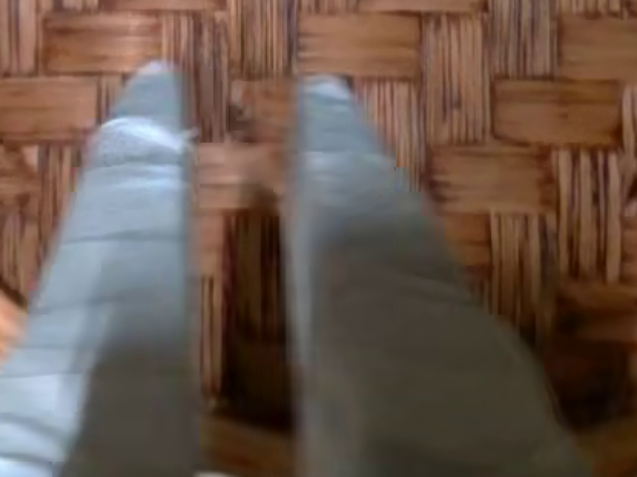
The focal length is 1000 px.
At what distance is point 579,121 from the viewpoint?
0.20 metres

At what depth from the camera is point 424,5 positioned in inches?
7.86

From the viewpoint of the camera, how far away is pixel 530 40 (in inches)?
7.97

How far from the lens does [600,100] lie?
205mm

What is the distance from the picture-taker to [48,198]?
0.639 ft

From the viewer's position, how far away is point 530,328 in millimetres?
203

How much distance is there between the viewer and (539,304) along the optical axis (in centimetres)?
20.3

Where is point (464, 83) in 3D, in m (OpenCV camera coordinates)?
(0.028, -0.030, 0.201)

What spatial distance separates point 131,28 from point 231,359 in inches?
2.68

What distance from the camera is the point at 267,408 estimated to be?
0.19 m

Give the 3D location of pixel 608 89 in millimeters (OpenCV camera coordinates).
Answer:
(56, -29, 205)

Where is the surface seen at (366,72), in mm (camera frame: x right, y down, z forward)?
(9, -33, 200)

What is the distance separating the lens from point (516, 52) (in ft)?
0.66
